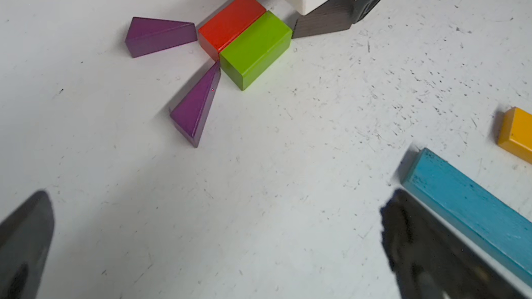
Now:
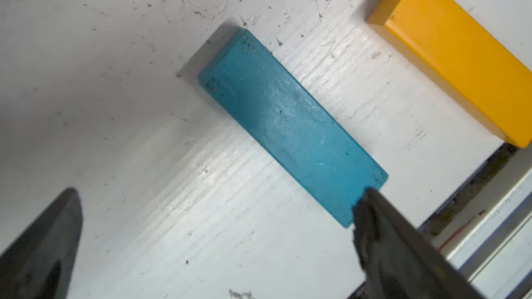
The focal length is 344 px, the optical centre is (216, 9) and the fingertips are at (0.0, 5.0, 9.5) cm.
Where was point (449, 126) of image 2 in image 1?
out of view
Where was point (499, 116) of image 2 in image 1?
out of view
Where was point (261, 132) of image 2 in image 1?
[458, 211]
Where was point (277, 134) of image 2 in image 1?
[469, 213]
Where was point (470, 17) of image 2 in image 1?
out of view
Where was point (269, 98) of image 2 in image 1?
[455, 188]
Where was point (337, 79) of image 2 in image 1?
[494, 184]
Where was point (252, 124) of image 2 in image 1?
[450, 206]
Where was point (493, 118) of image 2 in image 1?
out of view
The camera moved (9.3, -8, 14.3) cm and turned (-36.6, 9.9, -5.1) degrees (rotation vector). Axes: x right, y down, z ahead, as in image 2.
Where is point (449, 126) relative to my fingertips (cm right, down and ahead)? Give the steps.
Same point in image 1: out of view, so can't triangulate
Depth by eye ~ 17.1 cm
Right of the camera ~ 11.6 cm
Down from the camera ~ 5.5 cm
From the fingertips = (right, down, depth) - fingertips = (11.6, 5.5, 17.1) - (0.0, 5.0, 9.5) = (11.6, 0.5, 7.6) cm
Is that point where the fingertips would close? no
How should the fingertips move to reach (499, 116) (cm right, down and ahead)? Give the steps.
Same point in image 1: out of view, so can't triangulate
Depth by eye ~ 15.7 cm
Right of the camera ~ 13.0 cm
Down from the camera ~ 4.6 cm
From the fingertips = (right, down, depth) - fingertips = (13.0, 4.6, 15.7) - (0.0, 5.0, 9.5) = (13.0, -0.4, 6.2) cm
Is that point where the fingertips would close? no
